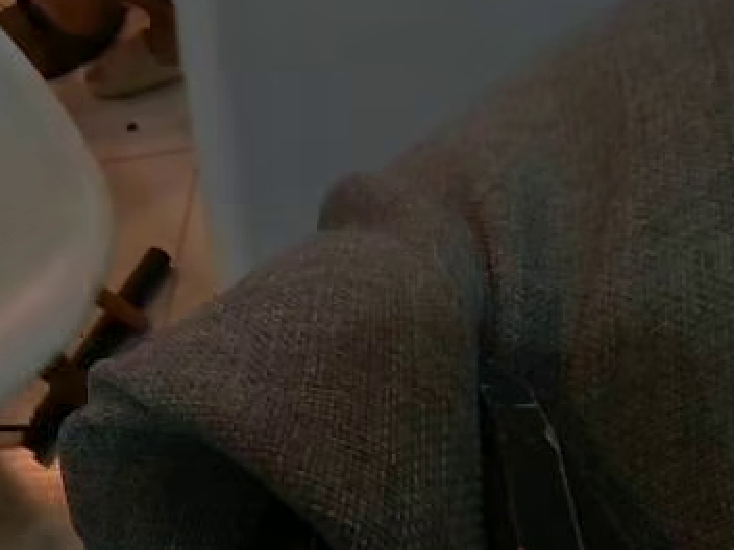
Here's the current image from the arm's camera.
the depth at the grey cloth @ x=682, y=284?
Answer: 9.4 centimetres
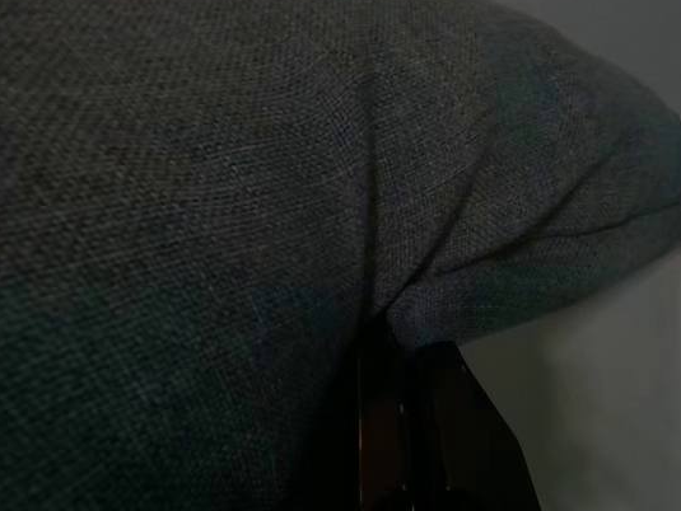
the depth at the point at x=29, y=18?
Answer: 6.6 centimetres
